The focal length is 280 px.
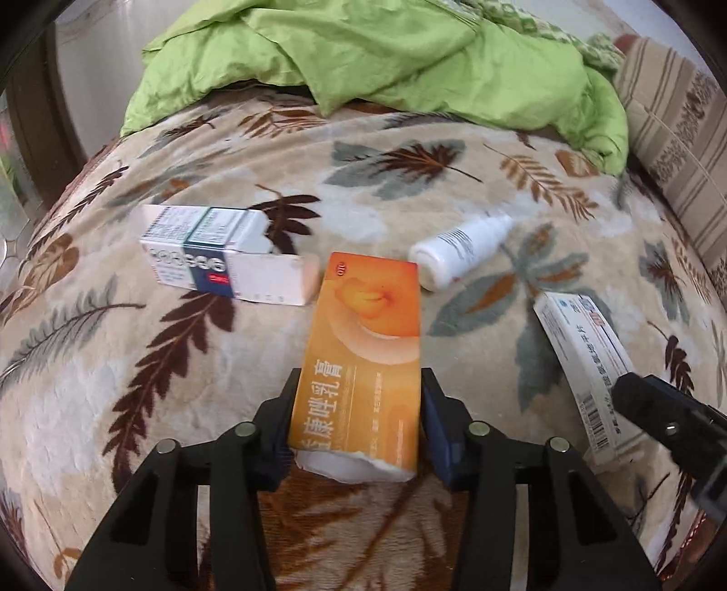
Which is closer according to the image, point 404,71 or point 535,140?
point 404,71

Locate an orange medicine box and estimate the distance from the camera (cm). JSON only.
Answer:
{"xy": [364, 359], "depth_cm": 10.6}

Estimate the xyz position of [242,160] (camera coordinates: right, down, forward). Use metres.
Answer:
(-0.124, -0.147, 0.242)

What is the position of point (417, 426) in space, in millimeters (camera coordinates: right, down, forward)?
(20, 44, 91)

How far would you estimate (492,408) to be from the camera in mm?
121

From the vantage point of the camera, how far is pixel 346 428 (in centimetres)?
8.7

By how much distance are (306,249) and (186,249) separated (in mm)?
75

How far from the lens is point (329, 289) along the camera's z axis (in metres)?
0.126

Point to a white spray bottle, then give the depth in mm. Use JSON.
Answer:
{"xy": [458, 259], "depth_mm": 143}

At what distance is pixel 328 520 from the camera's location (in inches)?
3.41

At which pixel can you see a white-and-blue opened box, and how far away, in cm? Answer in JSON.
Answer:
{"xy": [219, 259], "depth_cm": 13.0}

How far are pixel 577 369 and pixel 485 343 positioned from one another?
57mm

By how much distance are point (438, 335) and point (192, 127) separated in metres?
0.446

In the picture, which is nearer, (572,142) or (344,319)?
(344,319)

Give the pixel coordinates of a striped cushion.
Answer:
(677, 114)

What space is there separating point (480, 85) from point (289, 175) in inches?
15.32

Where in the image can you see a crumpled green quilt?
(386, 50)

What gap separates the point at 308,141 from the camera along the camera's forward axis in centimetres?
26.6

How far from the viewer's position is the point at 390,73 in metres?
0.308

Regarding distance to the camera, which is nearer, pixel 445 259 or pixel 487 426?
pixel 487 426

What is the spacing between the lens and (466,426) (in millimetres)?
78

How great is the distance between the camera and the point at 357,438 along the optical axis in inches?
3.37
